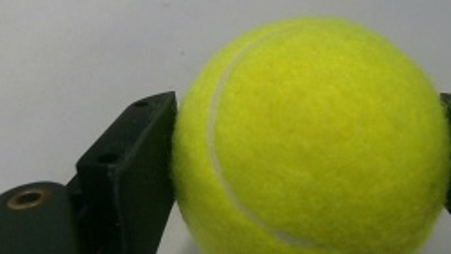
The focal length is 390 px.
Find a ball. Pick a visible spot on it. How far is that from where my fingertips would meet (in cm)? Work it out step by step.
Where the fingertips would meet: at (297, 137), depth ≈ 10.8 cm
Ball: at (314, 154), depth ≈ 8.2 cm
Forward = object depth - fingertip depth = 8.2 - 10.8 = -2.6 cm
Right of the fingertips ≈ 0.2 cm
Down from the fingertips ≈ 0.5 cm
Distance = √(forward² + right² + down²) = √((-2.6)² + 0.2² + 0.5²) = 2.7 cm
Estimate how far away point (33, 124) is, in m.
0.149
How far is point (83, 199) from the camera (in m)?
0.077
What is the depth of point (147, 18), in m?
0.175
